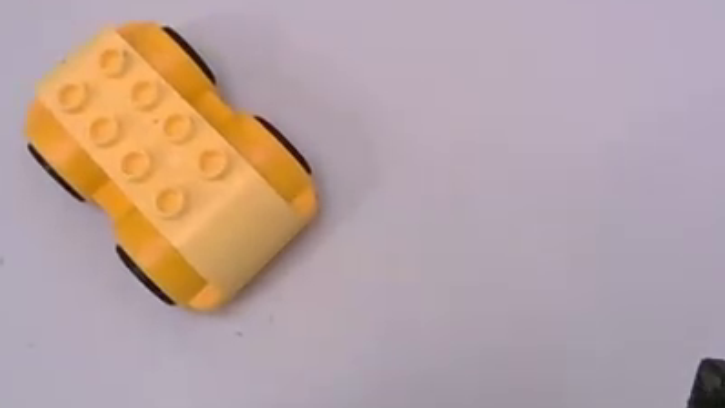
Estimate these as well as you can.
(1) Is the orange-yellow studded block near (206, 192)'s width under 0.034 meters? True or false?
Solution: false
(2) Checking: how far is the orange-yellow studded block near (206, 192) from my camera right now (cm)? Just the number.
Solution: 20.2
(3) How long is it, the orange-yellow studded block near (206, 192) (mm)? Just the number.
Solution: 88
